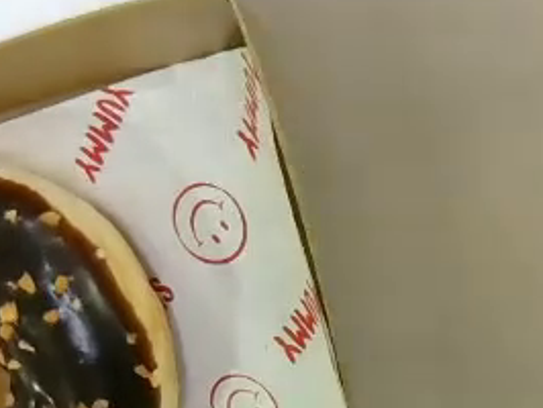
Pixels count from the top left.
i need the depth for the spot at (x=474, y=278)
28.1 cm.
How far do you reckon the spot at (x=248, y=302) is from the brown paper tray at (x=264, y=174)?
2.8 cm.
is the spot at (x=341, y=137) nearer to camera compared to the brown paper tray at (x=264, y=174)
Nope.
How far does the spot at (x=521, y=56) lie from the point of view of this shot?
25.8 cm.
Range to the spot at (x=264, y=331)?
15.6 cm.
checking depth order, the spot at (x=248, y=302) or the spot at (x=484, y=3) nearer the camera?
The spot at (x=248, y=302).
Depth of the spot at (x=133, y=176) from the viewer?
15.8 cm.
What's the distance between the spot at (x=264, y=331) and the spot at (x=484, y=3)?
16.0 cm.
